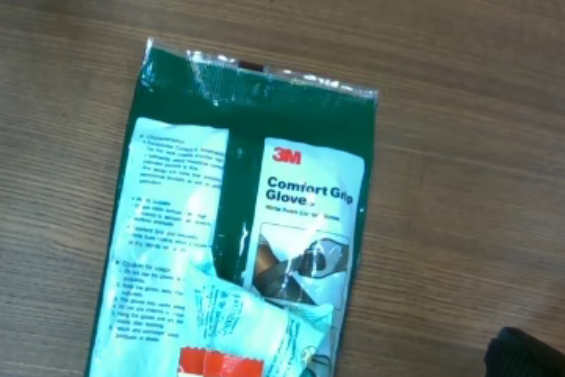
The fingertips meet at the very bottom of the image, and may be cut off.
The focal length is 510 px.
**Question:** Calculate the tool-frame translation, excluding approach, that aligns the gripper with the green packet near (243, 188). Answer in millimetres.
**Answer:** right: 5, down: 51

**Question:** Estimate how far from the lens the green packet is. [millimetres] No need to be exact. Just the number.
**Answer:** 270

